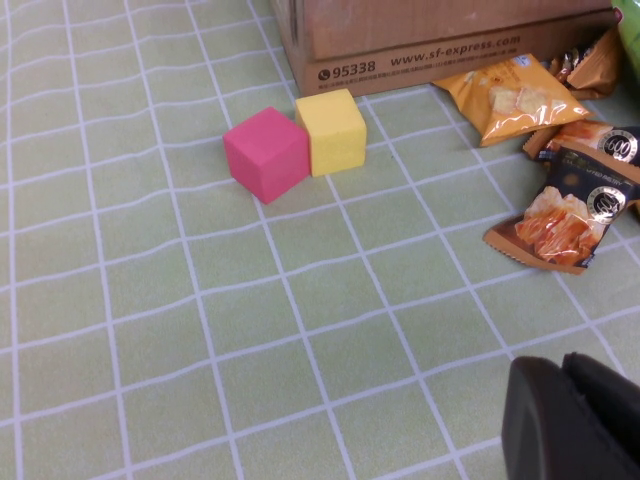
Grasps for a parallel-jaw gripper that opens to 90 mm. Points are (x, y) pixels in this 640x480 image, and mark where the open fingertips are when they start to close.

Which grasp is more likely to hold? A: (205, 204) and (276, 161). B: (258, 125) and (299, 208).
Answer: B

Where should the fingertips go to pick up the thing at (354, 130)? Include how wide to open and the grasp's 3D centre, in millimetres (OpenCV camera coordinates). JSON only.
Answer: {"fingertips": [[244, 196], [370, 147]], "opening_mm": 90, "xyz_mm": [-5, -50, 387]}

